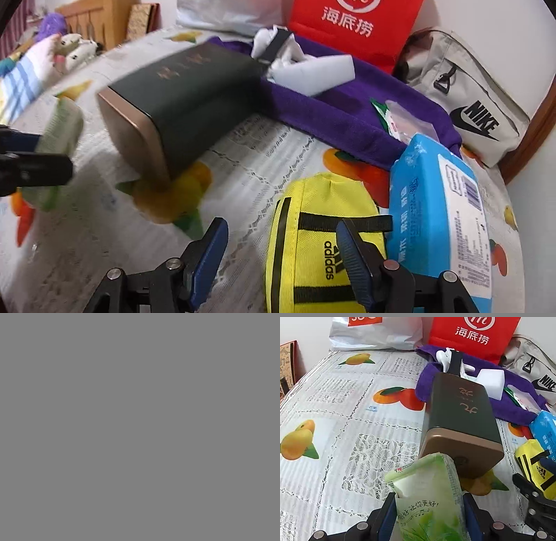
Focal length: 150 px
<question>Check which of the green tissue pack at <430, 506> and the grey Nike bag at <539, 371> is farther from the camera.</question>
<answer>Comparing the grey Nike bag at <539, 371> and the green tissue pack at <430, 506>, the more distant object is the grey Nike bag.</answer>
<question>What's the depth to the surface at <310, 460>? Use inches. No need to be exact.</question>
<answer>The camera is separated from the surface at <310, 460> by 6 in.</answer>
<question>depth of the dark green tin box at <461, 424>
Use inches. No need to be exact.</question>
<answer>From the lens, the dark green tin box at <461, 424> is about 5 in away.</answer>
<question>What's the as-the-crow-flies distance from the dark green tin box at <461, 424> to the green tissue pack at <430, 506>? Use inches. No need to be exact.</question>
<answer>In the real scene, the dark green tin box at <461, 424> and the green tissue pack at <430, 506> are separated by 3 in, point to point.</answer>
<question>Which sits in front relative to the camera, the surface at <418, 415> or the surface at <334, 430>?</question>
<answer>From the camera's viewpoint, the closer of the surface at <418, 415> and the surface at <334, 430> is the surface at <334, 430>.</answer>
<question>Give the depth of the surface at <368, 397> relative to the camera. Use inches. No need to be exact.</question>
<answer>In this image, the depth of the surface at <368, 397> is roughly 9 in.</answer>
